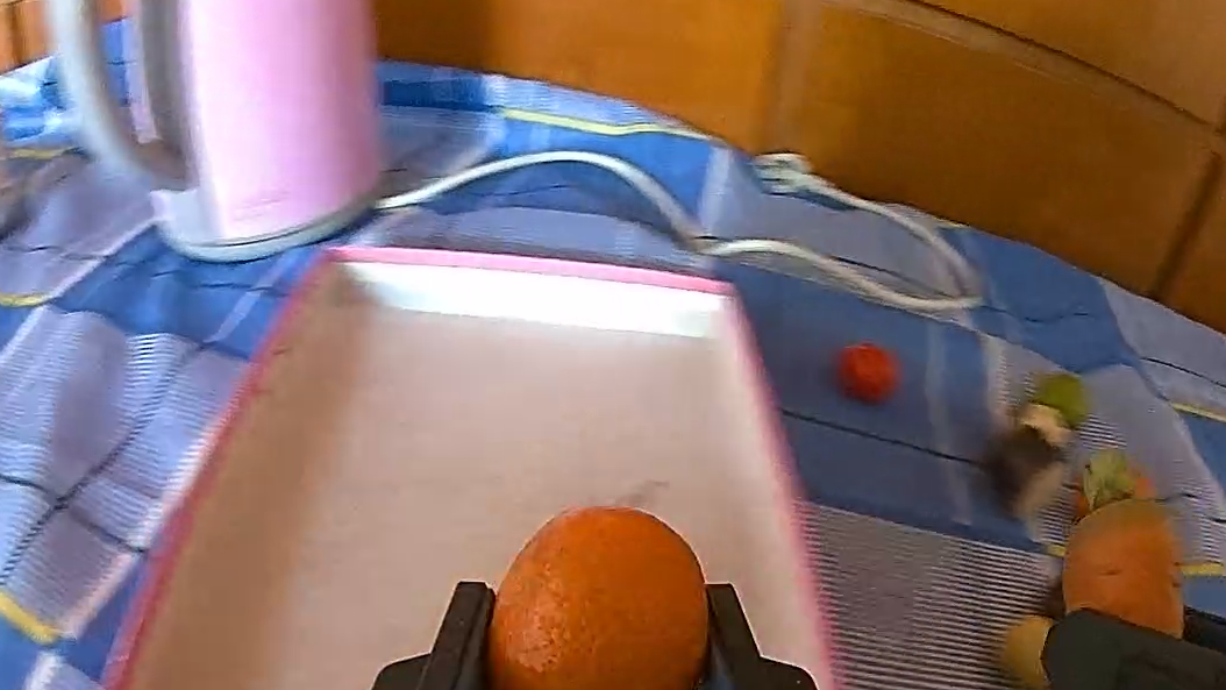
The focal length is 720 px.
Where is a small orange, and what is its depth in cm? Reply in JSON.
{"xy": [599, 609], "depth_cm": 10.1}
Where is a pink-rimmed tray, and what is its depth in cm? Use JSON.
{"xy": [425, 404], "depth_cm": 28.0}
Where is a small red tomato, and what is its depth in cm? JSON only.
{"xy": [864, 372], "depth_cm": 31.7}
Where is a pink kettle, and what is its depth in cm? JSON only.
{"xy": [250, 130], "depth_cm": 31.0}
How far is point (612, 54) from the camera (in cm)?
47.2
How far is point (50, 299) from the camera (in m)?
0.32
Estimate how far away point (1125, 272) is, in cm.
48.9
